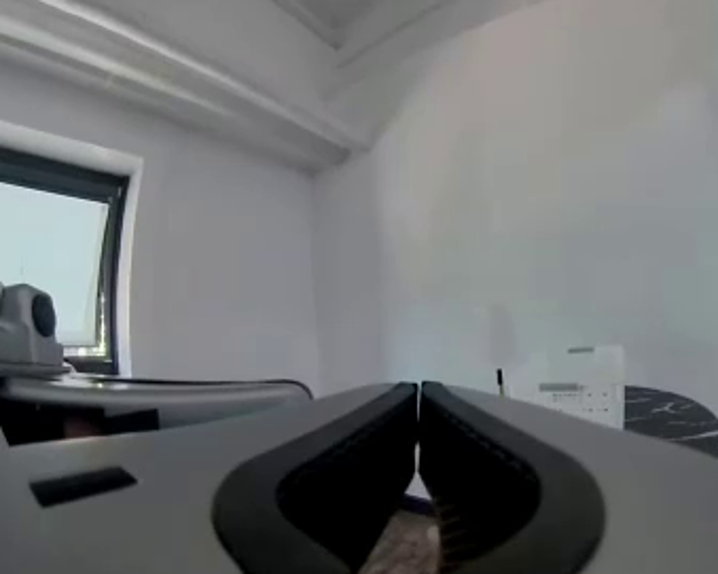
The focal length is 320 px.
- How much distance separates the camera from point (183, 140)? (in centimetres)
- Depth: 156.2 centimetres.
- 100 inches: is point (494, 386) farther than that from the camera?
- No
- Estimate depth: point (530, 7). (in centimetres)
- I'd estimate 108.8 centimetres.
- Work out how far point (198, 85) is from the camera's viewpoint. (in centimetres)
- Maybe 125.2 centimetres.
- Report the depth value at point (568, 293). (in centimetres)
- Its depth is about 110.0 centimetres.
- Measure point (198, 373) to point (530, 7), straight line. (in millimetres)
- Roughly 2538 millimetres in a straight line.
